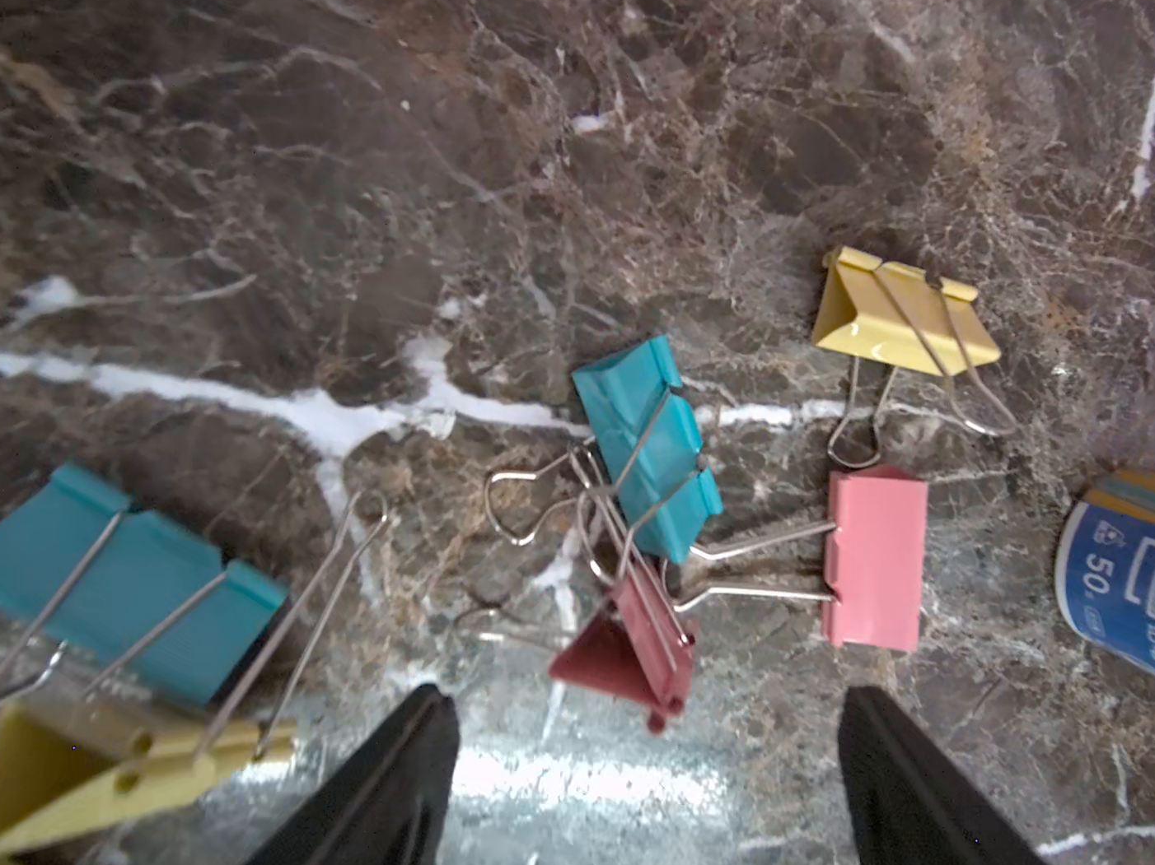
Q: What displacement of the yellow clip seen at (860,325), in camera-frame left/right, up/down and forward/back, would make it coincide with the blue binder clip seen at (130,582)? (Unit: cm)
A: Left by 16.5 centimetres, down by 5.4 centimetres, back by 3.3 centimetres
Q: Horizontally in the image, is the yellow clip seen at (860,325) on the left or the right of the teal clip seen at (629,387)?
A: Right
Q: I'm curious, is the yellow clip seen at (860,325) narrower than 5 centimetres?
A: Yes
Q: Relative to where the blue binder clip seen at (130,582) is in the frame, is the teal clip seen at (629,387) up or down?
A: Up
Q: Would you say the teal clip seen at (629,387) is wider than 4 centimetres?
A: No
